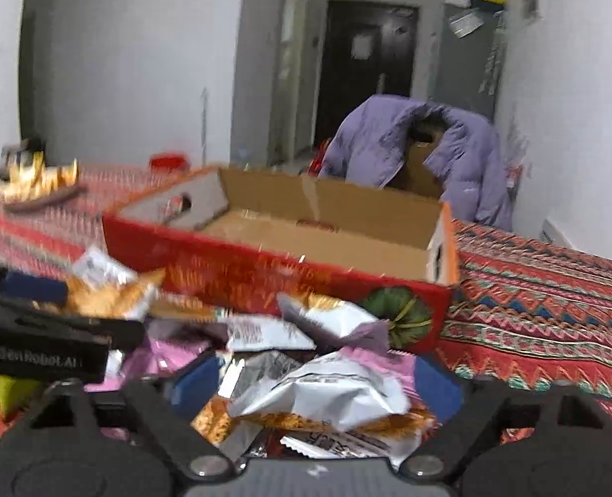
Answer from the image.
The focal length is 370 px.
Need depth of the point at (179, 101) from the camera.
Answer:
2.74 m.
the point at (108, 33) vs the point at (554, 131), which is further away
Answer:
The point at (108, 33), by depth.
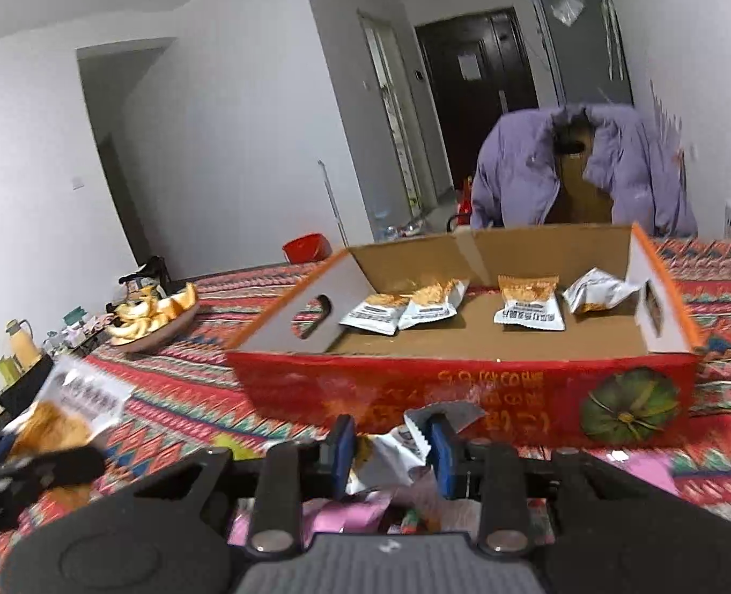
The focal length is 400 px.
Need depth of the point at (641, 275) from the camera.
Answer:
0.28 m.
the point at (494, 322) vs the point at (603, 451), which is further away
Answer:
The point at (494, 322), by depth.
